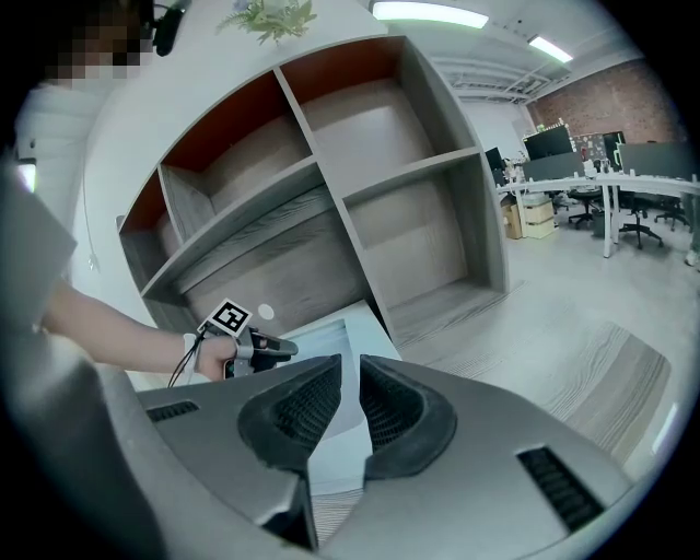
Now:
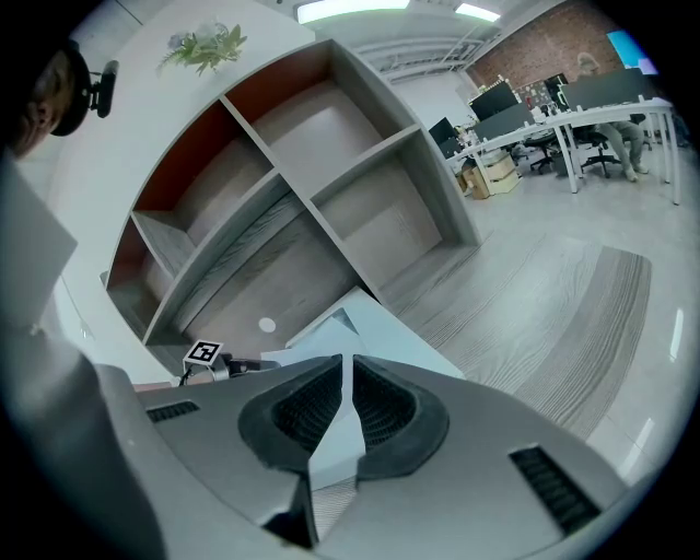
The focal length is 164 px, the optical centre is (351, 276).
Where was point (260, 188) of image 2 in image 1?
[293, 173]
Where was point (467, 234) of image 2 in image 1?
[497, 277]
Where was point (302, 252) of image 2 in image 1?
[320, 249]
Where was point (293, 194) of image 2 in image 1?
[325, 187]
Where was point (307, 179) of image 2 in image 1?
[344, 176]
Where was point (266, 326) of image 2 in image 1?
[264, 313]
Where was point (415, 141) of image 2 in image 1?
[468, 165]
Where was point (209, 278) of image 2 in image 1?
[220, 250]
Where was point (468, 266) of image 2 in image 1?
[489, 313]
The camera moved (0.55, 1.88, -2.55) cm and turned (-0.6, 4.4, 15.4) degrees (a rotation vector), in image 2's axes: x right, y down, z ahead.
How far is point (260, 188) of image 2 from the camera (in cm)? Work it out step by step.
Match in image 1: (293, 173)
Lens distortion: too large to triangulate
Estimated depth ≈ 22.8 cm
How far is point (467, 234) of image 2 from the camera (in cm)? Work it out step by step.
Match in image 1: (497, 277)
Lens distortion: too large to triangulate
Estimated depth ≈ 32.7 cm
